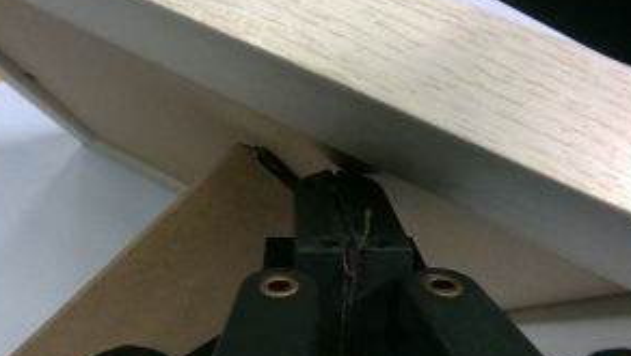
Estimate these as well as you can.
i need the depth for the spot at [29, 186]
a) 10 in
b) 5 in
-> a)
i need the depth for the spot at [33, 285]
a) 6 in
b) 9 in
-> b)
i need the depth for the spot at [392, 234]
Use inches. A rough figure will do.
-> 3 in
